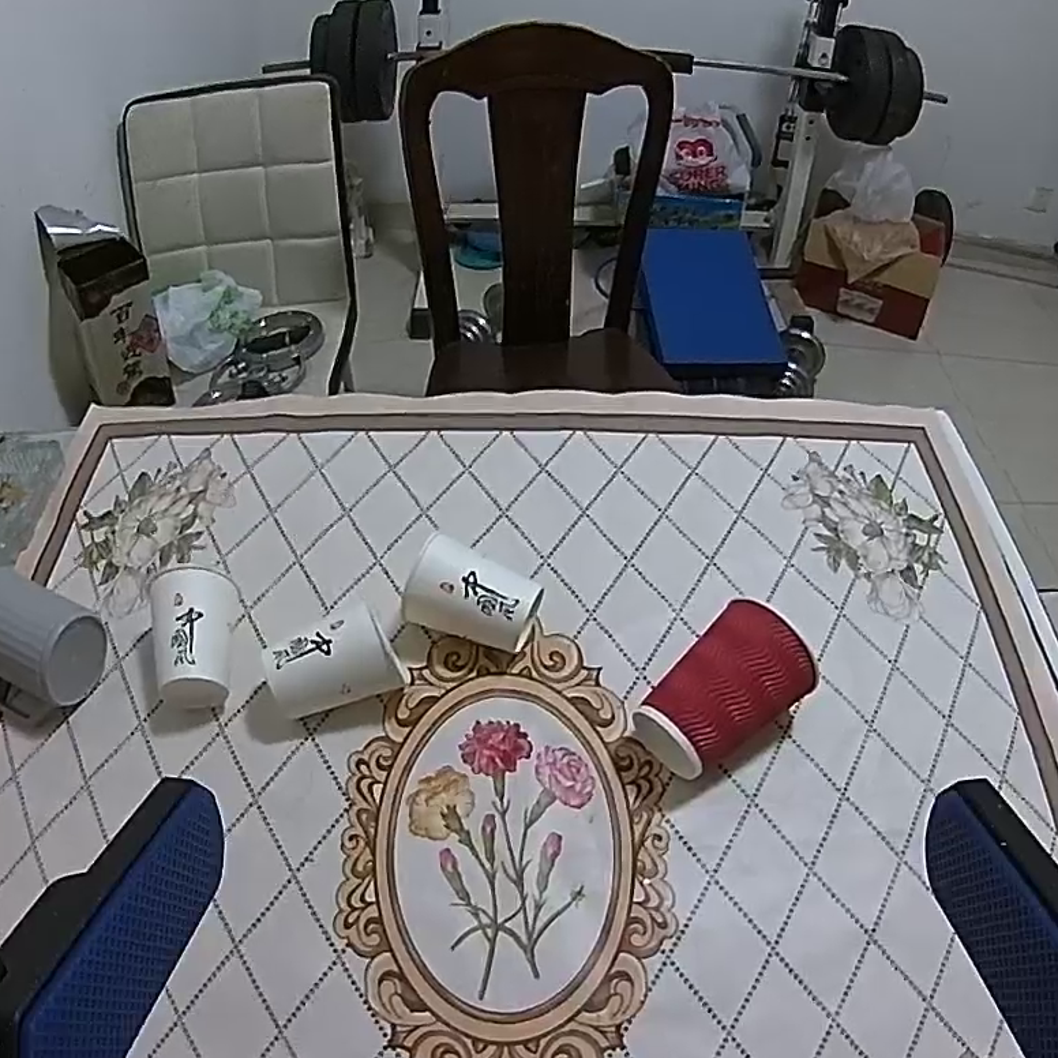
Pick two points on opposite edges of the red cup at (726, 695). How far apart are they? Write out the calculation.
Real size: about 8.1 cm
Edges: (682, 655), (768, 734)
Size in the image = sqrt((768 - 682)^2 + (734 - 655)^2) = 117 px
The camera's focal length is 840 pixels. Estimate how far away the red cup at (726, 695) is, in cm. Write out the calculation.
Distance = focal length * real size / size in the image = 840 * 8.1 / 117 = 58.2 cm
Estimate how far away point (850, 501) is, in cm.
74.9
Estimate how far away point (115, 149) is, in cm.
121.6
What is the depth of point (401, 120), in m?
1.14
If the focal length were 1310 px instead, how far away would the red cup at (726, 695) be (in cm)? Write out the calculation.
Distance = focal length * real size / size in the image = 1310 * 8.1 / 117 = 90.7 cm
